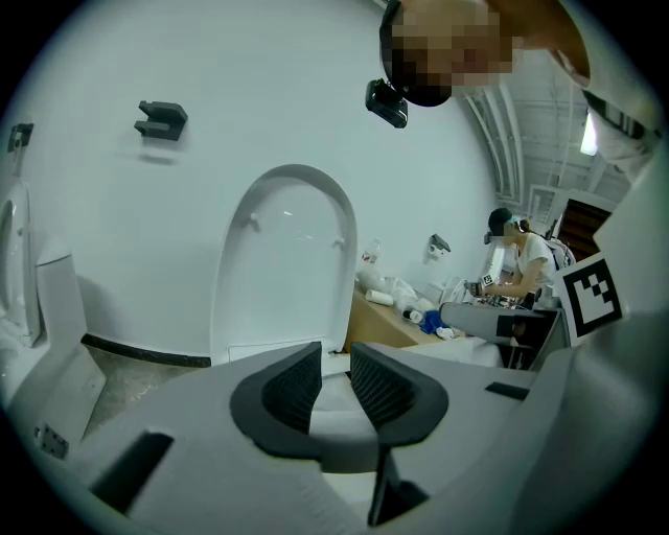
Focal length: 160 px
From the camera's point of view, how much farther is the point at (476,201) than the point at (415,178)?
(A) 23.6 inches (B) 48.2 inches (C) 202.0 inches (D) 98.7 inches

A

Does the point at (215,189) or the point at (272,232) sit farther from the camera?
(A) the point at (272,232) (B) the point at (215,189)

B

Would the point at (258,250) be farther from the viewpoint than the point at (342,208)?
(A) Yes (B) No

B

Depth reading at the point at (308,227)?
(A) 9.9 inches (B) 16.3 inches

B

From the point at (308,227), how far is the point at (476,201)?
(A) 29.8 inches (B) 144.6 inches (C) 50.4 inches (D) 85.4 inches

D

